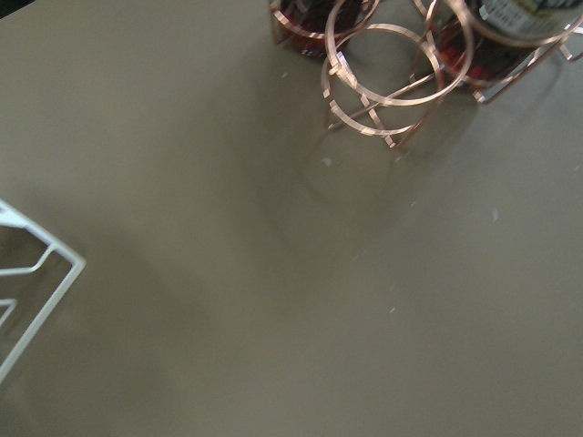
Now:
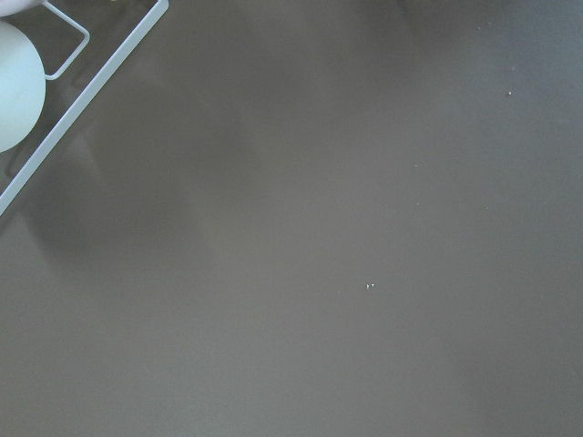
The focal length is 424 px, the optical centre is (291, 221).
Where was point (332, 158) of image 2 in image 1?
[240, 385]
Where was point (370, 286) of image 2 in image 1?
out of view
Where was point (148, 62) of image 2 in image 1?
[70, 313]
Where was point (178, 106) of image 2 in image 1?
[99, 351]
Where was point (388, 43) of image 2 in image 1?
[279, 276]
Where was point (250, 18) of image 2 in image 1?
[158, 267]
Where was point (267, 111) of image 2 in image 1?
[178, 347]
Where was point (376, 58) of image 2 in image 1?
[270, 291]
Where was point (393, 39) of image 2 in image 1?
[282, 273]
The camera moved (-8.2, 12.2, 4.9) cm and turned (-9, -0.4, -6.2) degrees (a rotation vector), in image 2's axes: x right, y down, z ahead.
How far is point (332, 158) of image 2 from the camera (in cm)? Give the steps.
Same point in image 1: (240, 385)
Lens distortion: small
Without the rotation = (240, 385) rotated by (9, 0.4, 6.2) degrees = (232, 306)
Shift in y = 306 - 158 = 148 px
Pixels from centre = 306 - 221 = 85 px
Depth = (focal length * move down - pixels from centre * move ahead) / shift = (424 * 12.2 - 85 * 4.9) / 148 = (5172.8 - 416.5) / 148 = 4756.3 / 148 = 32.1 cm
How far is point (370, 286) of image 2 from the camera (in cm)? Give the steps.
Same point in image 1: out of view, so can't triangulate
Depth ~ 32.4 cm
